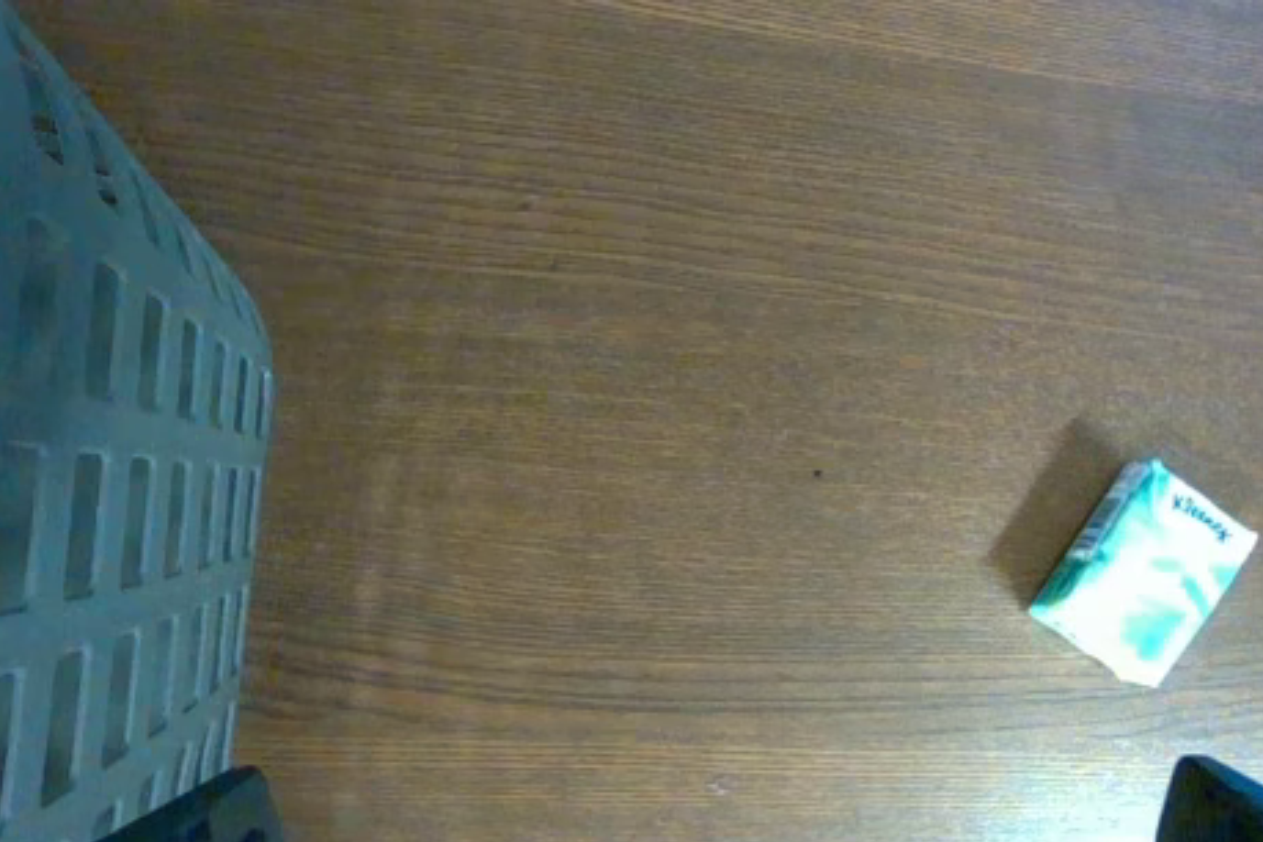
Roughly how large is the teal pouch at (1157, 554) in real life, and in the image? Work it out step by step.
Actual size ≈ 7.6 cm
Edges: (1089, 652), (1201, 492)
Size in the image = √((1201 - 1089)² + (652 - 492)²) = 195 px
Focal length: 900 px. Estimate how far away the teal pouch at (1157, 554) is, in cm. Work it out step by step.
Distance from the camera = focal length · actual size / size in the image = 900 · 7.6 / 195 = 35.1 cm
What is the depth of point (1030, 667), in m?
0.366
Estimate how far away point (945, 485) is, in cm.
36.2
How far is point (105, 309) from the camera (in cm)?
16.4
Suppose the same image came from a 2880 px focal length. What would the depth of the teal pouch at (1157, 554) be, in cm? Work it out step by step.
Distance from the camera = focal length · actual size / size in the image = 2880 · 7.6 / 195 = 112.2 cm
